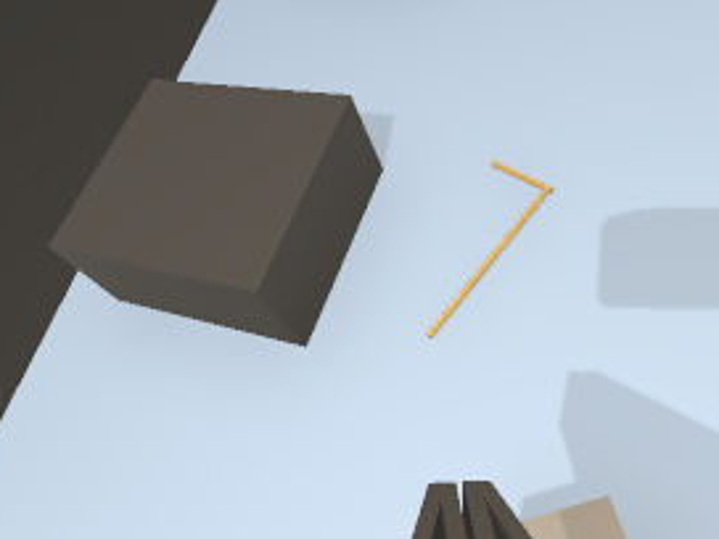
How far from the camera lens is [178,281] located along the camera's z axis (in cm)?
26.5

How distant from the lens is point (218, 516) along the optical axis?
0.255 metres

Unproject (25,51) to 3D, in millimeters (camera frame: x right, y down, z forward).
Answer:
(-1098, -712, 2346)

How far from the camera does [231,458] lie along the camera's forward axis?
0.266m

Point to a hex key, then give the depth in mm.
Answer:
[500,244], 274 mm

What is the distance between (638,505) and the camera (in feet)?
0.691

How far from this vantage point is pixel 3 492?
29.2 centimetres

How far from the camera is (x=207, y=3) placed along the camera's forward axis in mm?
2164

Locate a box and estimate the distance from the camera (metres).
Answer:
[226,204], 0.268 metres

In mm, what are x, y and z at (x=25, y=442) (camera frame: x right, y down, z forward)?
(-147, 77, 302)

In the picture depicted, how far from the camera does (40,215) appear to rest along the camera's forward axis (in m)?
1.894

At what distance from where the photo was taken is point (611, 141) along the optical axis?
0.287m
